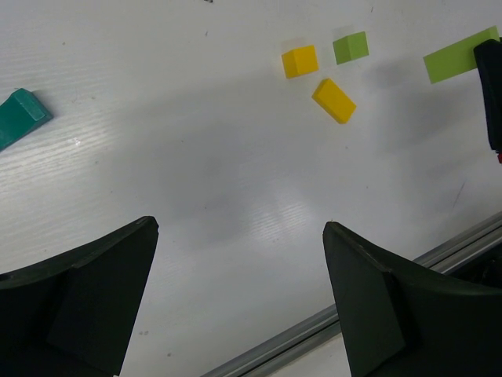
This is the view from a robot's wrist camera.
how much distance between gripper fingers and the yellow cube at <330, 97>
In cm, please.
24.6
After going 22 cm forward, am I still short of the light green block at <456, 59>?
no
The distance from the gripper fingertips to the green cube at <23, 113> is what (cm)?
20.0
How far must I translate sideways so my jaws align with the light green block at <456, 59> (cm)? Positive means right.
17.2
